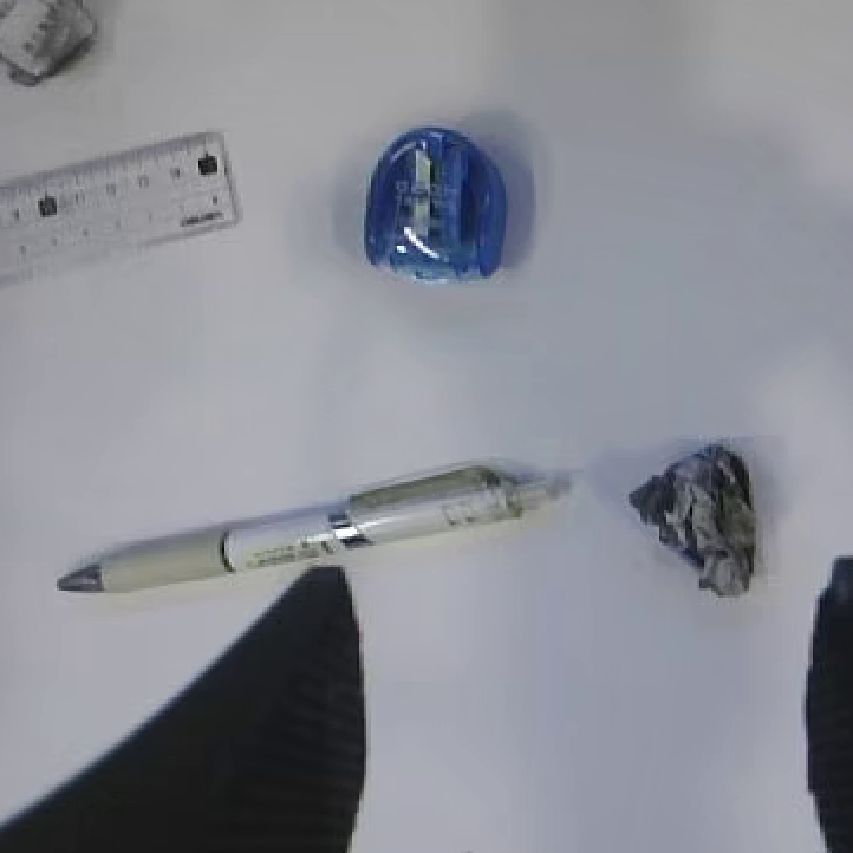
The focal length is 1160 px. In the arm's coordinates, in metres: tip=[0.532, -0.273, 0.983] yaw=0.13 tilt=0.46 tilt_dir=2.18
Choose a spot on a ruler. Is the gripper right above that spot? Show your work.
Ruler: pixel (34, 225)
Where the gripper would land: (724, 433)
Error right in the picture ~ -0.204 m
Error up in the picture ~ 0.060 m
Picture right, in the arm's axes = (cos(yaw), sin(yaw)) = (cos(0.13), sin(0.13)) = (0.992, 0.130)
Picture up, in the arm's axes = (-sin(yaw), cos(yaw)) = (-0.130, 0.992)
Move = error right * picture right + error up * picture up = -0.204 * (0.992, 0.130) + 0.060 * (-0.130, 0.992) = (-0.210, 0.033) m
Target = tip + move = (0.532, -0.273) + (-0.210, 0.033) = (0.322, -0.240) m
Length of the move = sqrt((-0.210)**2 + 0.033**2) = 0.213 m
Lined up (within 0.02 m)? 0.213 >= 0.02, so no
